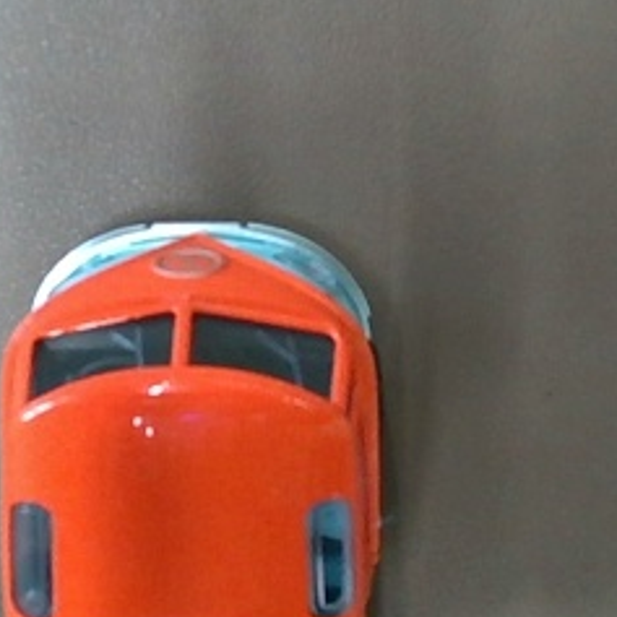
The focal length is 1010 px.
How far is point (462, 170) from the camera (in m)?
0.16
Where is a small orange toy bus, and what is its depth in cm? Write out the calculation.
Pixel: (191, 378)
Edges: (6, 579), (370, 579)
Size in pixels = 370 - 6 = 364 px
Actual size ≈ 4.5 cm
Distance from the camera = focal length · actual size / size in pixels = 1010 · 4.5 / 364 = 12.5 cm
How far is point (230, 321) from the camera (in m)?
0.13
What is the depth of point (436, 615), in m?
0.17
